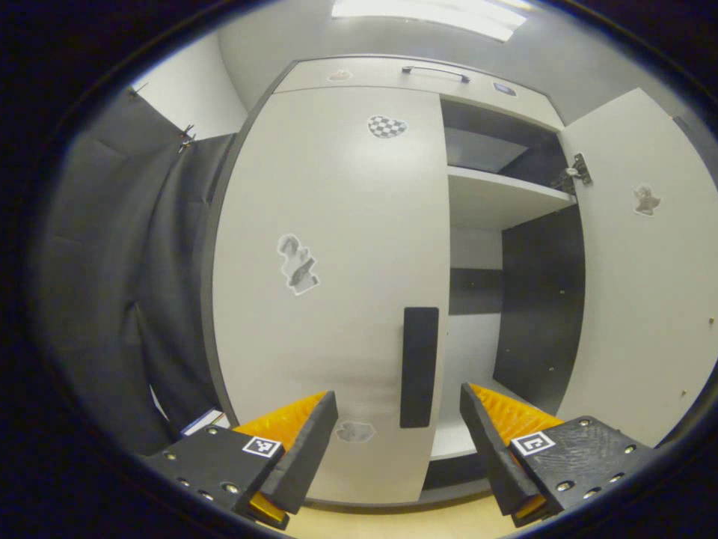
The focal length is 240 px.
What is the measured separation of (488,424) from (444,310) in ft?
0.528

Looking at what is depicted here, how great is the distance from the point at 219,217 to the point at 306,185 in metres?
0.117

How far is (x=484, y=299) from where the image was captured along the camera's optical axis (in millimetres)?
545

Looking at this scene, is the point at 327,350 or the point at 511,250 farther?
the point at 511,250

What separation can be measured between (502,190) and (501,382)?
1.805ft

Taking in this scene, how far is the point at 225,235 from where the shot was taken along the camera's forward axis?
248 millimetres

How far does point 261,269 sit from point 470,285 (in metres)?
0.490

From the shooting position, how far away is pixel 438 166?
24.6 centimetres

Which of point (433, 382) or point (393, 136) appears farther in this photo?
point (393, 136)

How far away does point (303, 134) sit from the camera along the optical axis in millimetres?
255

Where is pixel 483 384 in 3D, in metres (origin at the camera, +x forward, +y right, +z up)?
(0.518, 0.328, -0.362)

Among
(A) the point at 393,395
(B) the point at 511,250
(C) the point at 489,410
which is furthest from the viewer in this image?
(B) the point at 511,250

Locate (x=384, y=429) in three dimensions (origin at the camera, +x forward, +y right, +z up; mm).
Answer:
(224, 22, -216)

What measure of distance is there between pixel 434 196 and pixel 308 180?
0.469 feet

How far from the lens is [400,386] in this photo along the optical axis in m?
0.228

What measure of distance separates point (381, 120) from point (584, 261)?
0.393 meters

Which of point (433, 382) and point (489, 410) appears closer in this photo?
point (489, 410)

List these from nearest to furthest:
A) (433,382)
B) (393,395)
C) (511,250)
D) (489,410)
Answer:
1. (489,410)
2. (433,382)
3. (393,395)
4. (511,250)

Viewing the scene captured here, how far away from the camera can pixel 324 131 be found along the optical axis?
254 millimetres

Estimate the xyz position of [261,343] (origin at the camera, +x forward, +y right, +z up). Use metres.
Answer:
(0.238, -0.111, -0.091)

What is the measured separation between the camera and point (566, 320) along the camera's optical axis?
29.5 centimetres

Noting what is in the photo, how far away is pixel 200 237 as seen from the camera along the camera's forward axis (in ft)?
2.526

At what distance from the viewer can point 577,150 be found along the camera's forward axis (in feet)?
0.727
